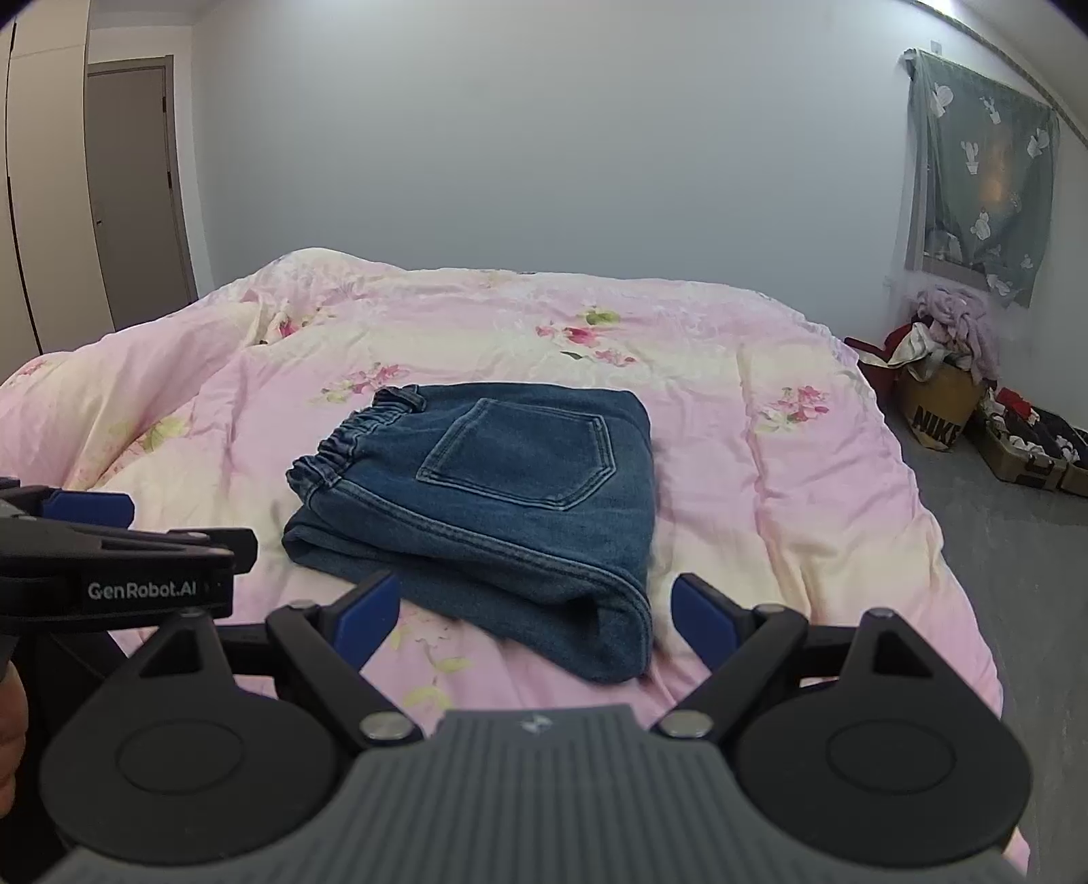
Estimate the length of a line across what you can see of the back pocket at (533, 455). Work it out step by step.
True size ≈ 14.8 cm
Edges: (440, 440), (615, 469)
Size in the image = √((615 - 440)² + (469 - 440)²) = 177 px
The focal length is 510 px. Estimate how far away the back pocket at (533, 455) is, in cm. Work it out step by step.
Distance from the camera = focal length · true size / size in the image = 510 · 14.8 / 177 = 42.6 cm
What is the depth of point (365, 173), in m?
1.912
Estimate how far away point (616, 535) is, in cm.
35.4
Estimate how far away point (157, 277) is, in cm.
222.8
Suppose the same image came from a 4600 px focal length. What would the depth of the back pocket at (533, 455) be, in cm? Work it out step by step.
Distance from the camera = focal length · true size / size in the image = 4600 · 14.8 / 177 = 384.6 cm
